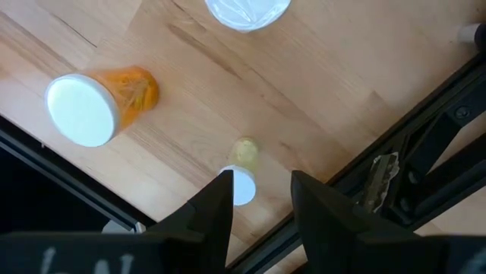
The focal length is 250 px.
Should the end effector go left or right so it's aligned with the black frame rail at [458, 92]? Reply in plain English.

My answer: right.

Should the end effector go left or right so it's aligned with the wider orange bottle at [96, 99]? Reply in plain English.

My answer: left.

camera image wise should i go up or down to be aiming at the wider orange bottle at [96, 99]
Reply in plain English.

Looks like up.

What is the remaining forward travel for the fingers to reach the black frame rail at [458, 92]? Reply in plain English.

Looks like 66 mm.

